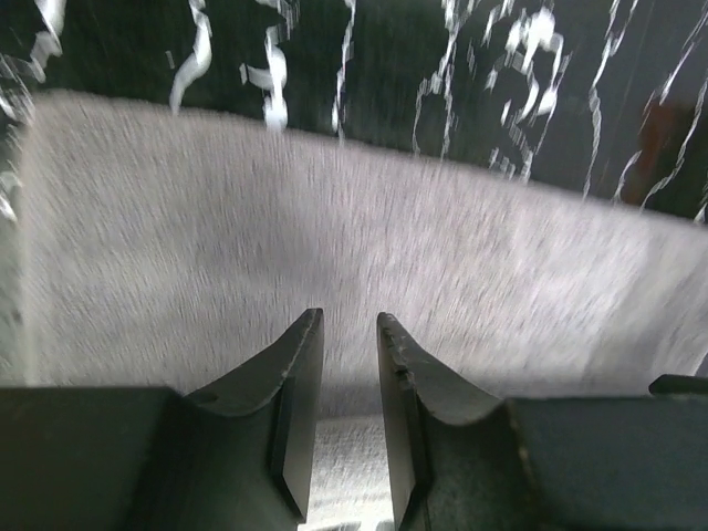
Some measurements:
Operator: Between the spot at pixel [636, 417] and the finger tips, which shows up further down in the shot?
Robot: The spot at pixel [636, 417].
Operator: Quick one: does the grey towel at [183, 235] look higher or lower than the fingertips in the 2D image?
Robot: Higher.
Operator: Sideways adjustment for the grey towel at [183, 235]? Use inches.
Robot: Left: 2.1 inches.
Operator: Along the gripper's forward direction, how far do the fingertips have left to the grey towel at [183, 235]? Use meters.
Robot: 0.015 meters.
